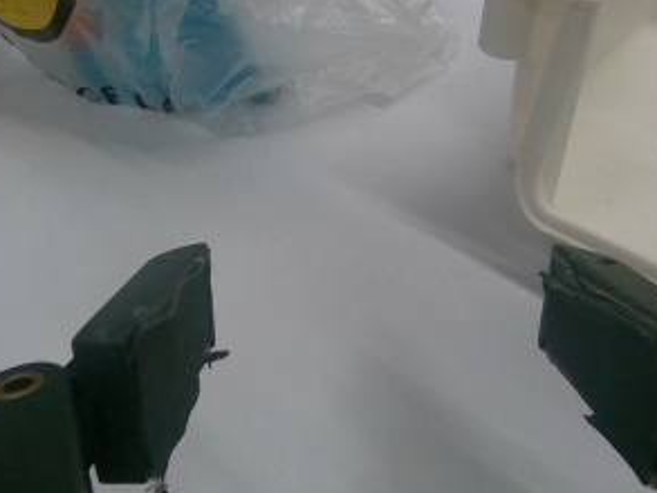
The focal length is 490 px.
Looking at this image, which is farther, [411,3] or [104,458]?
[411,3]

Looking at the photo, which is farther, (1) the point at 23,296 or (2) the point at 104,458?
(1) the point at 23,296

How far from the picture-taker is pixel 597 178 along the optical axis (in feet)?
0.613

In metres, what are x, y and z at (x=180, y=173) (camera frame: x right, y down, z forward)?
(-0.064, -0.032, 0.212)

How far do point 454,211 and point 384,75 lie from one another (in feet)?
0.294

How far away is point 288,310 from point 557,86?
4.09 inches

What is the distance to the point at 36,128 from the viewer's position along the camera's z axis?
242 mm

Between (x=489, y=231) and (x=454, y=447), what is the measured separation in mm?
80

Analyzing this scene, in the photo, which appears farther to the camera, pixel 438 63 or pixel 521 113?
pixel 438 63

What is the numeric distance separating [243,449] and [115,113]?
185 mm

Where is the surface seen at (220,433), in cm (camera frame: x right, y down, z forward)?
(-3.0, 5.3, 13.8)

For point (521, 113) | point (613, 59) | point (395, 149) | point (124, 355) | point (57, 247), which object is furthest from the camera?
point (613, 59)

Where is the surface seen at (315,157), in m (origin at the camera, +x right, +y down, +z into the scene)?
(-0.006, -0.038, 0.211)

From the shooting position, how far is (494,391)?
0.456ft

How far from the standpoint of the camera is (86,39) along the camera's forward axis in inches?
8.53

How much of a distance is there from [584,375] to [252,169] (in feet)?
0.520

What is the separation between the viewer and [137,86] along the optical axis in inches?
9.06

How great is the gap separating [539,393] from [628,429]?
6.7 cm

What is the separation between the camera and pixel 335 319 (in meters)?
0.159

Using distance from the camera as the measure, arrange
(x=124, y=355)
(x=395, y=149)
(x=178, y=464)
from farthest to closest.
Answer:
(x=395, y=149)
(x=178, y=464)
(x=124, y=355)

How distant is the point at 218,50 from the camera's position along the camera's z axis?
19.2 centimetres

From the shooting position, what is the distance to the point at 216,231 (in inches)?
7.40

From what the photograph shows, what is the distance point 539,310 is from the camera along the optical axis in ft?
0.507
